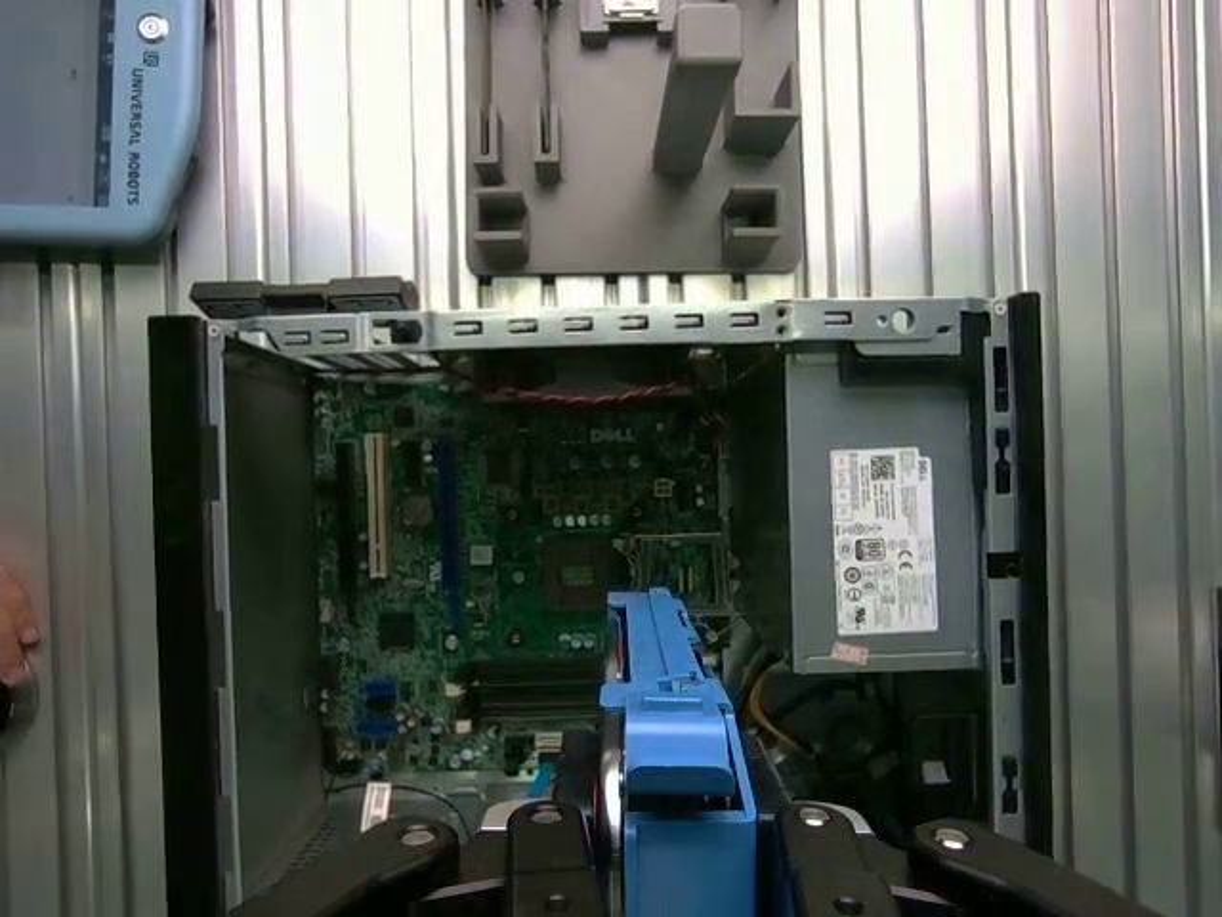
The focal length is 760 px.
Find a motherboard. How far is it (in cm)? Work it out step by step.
Pixel: (482, 520)
Endpoints: (320, 579), (731, 570)
Apparent size = √((731 − 320)² + (579 − 570)²) = 411 px
Real size ≈ 24.6 cm
Distance = focal length × real size / apparent size = 760 × 24.6 / 411 = 45.5 cm
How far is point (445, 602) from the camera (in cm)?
45.4
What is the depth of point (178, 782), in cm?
29.9
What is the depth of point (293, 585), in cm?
41.9
